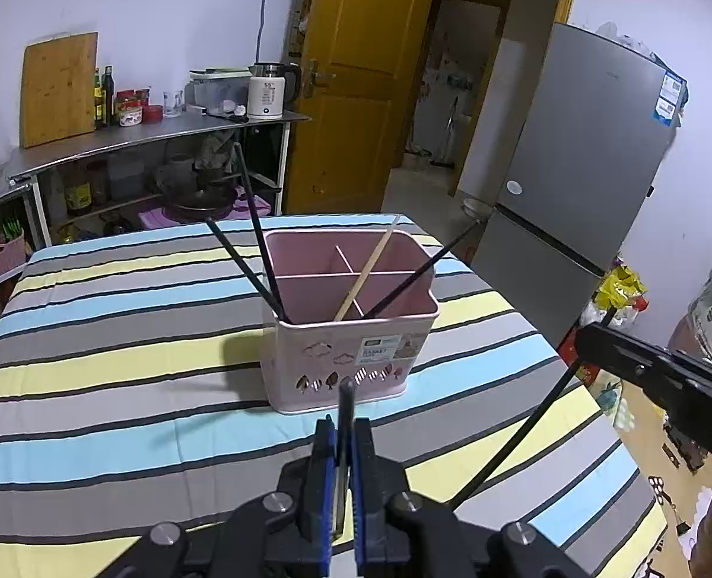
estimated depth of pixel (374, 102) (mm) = 1817
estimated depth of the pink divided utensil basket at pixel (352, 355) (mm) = 308
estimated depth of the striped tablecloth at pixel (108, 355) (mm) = 321
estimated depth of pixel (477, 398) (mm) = 380
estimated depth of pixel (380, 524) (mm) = 68
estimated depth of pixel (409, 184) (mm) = 3249
